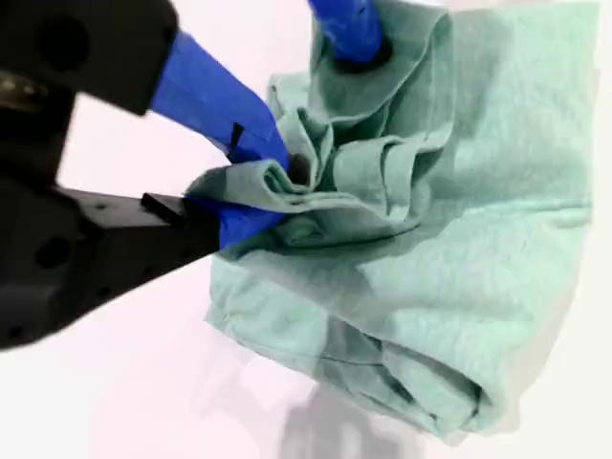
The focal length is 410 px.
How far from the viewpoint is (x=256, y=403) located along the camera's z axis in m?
0.194

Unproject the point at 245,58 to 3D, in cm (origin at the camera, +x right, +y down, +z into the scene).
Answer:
(-4.8, -10.6, 24.6)

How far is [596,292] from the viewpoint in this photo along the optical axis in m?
0.124

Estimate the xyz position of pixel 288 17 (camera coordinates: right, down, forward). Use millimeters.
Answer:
(-21, -122, 227)

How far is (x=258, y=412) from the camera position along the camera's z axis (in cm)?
19.2

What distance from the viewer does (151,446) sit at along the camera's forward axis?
229 mm

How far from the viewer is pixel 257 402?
19.3cm

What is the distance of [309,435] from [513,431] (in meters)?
0.082

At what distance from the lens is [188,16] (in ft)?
0.957

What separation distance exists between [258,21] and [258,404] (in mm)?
226

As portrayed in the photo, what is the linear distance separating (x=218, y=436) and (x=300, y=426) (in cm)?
5.4

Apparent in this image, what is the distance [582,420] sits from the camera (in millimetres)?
120

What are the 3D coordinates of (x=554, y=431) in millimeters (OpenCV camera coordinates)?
(66, 68, 123)

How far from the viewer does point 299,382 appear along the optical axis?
181 mm

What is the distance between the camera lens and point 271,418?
0.187m

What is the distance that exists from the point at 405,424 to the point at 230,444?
0.095 metres
